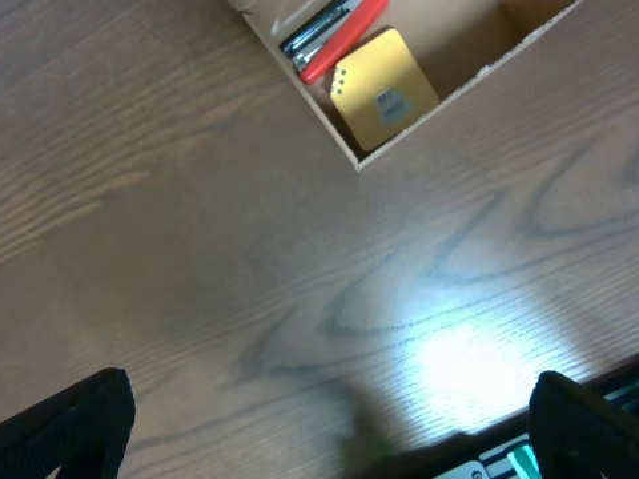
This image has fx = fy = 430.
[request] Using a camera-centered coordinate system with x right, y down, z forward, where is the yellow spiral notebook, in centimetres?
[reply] 5.1, -12.8, 38.2
